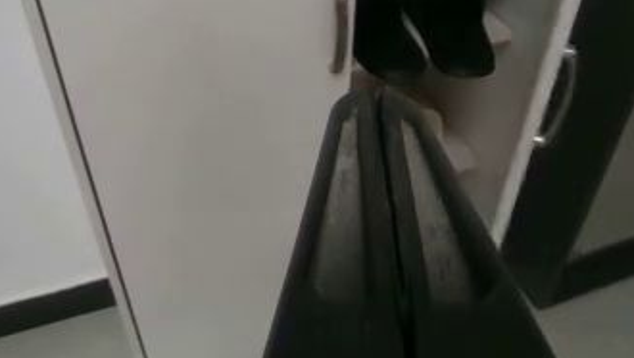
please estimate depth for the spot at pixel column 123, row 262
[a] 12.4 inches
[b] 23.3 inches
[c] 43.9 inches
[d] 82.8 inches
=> [b]
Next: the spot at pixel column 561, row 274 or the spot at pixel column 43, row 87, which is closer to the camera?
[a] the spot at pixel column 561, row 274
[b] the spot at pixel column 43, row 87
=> [b]
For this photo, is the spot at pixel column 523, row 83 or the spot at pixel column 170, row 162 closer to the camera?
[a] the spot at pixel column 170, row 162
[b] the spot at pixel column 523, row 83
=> [a]
